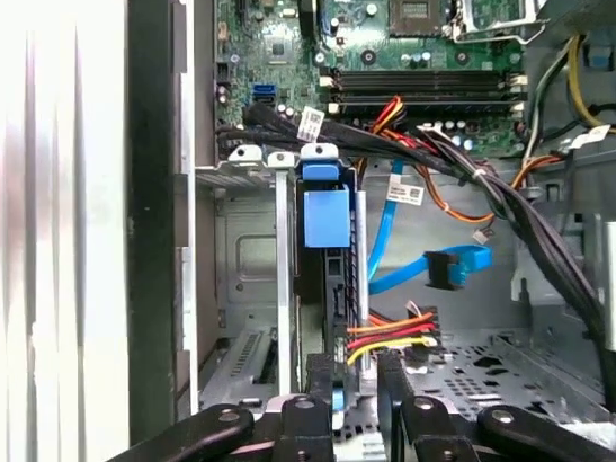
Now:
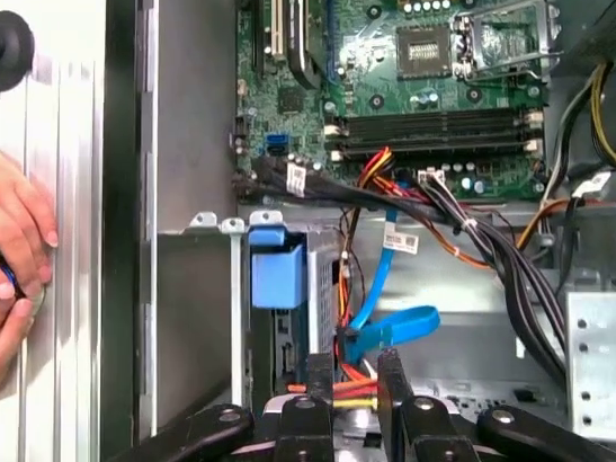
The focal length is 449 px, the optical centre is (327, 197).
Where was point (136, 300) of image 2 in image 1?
[172, 243]
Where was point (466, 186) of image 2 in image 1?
[457, 143]
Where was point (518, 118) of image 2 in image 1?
[504, 81]
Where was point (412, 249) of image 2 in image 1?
[416, 201]
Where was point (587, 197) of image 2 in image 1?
[586, 148]
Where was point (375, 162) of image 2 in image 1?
[389, 112]
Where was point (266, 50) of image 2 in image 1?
out of view
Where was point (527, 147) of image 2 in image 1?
[514, 107]
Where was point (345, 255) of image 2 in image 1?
hidden
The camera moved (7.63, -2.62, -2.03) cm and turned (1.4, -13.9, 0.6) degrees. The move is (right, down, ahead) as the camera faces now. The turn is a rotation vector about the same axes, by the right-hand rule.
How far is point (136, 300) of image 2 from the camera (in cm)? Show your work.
In image 1: (172, 243)
Lens distortion: small
With the camera's turn undone = (172, 243) rotated by (-1.4, 13.9, -0.6) degrees = (287, 253)
Parallax in x = 287 - 136 = 151 px
Pixels from centre = 287 - 327 = -40 px
Depth = (focal length * move right - pixels from centre * move ahead) / parallax = (449 * 7.63 - (-40) * (-2.03)) / 151 = (3425.87 - 81.2) / 151 = 3344.67 / 151 = 22.2 cm
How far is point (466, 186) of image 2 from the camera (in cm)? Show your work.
In image 1: (457, 143)
Lens distortion: small
With the camera's turn undone = (457, 143) rotated by (-1.4, 13.9, -0.6) degrees = (586, 147)
Parallax in x = 586 - 466 = 120 px
Pixels from centre = 586 - 327 = 259 px
Depth = (focal length * move right - pixels from centre * move ahead) / parallax = (449 * 7.63 - 259 * (-2.03)) / 120 = (3425.87 - (-525.77)) / 120 = 3951.64 / 120 = 32.9 cm
